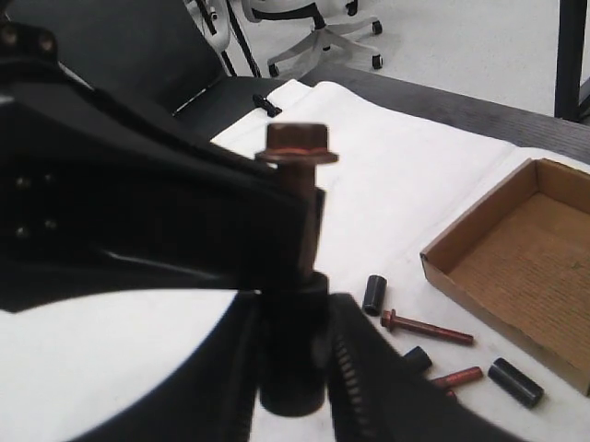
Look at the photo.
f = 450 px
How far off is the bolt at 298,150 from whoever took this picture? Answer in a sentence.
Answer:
I'd say 4.2 in.
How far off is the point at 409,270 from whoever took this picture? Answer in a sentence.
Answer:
I'd say 17.0 in.
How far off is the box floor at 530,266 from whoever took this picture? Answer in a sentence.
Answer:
I'd say 15.4 in.
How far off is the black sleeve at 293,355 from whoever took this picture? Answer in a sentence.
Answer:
I'd say 4.2 in.
